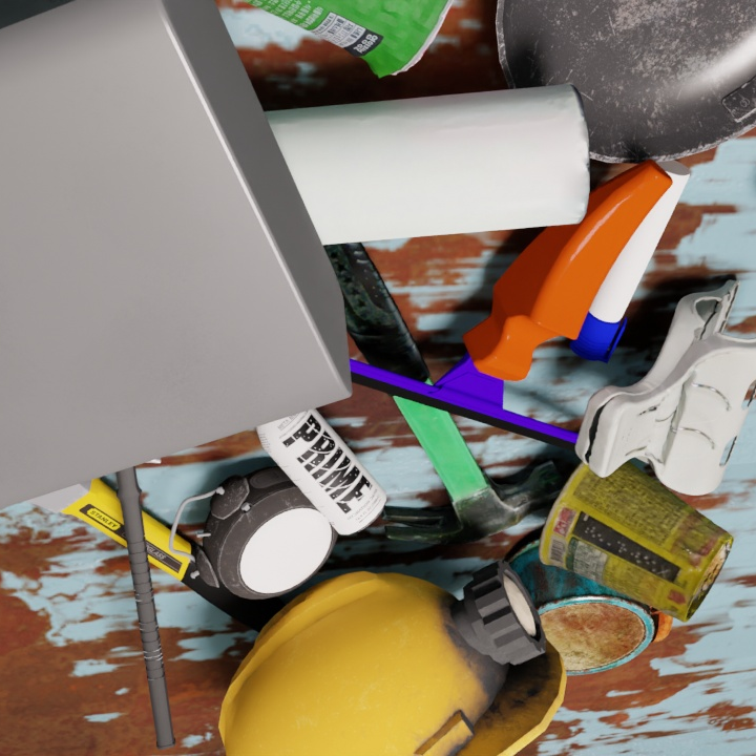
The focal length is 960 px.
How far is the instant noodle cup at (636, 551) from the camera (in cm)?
67.2
